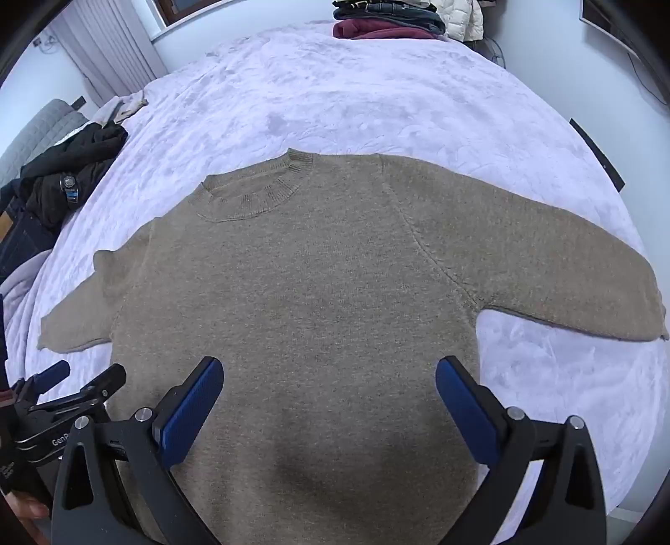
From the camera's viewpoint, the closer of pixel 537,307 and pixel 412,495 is pixel 412,495.
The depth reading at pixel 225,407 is 0.190 metres.
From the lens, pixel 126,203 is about 0.365 metres away.
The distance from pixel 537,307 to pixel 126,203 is 0.631 metres.
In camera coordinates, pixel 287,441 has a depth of 0.171 metres.
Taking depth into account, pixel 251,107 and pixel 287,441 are 0.510 metres apart.
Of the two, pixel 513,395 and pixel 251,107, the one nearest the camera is pixel 513,395.
